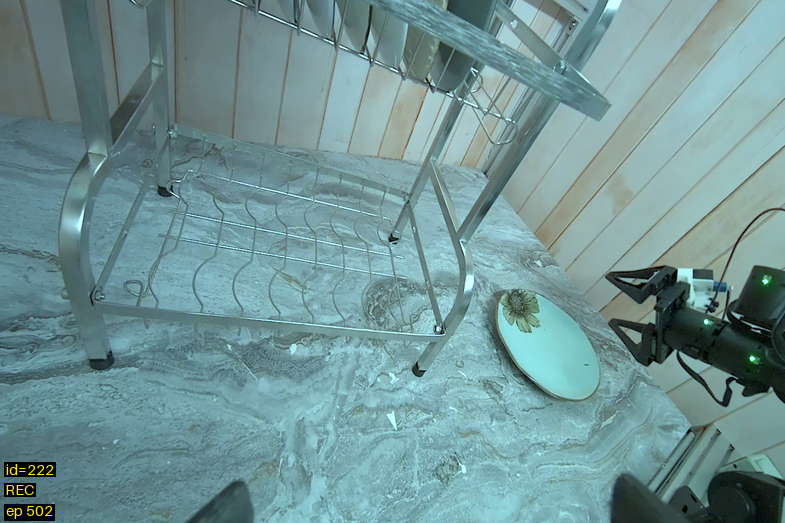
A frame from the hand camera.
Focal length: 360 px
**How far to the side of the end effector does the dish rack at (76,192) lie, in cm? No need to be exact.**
23 left

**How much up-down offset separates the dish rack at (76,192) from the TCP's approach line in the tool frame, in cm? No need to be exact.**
3 up

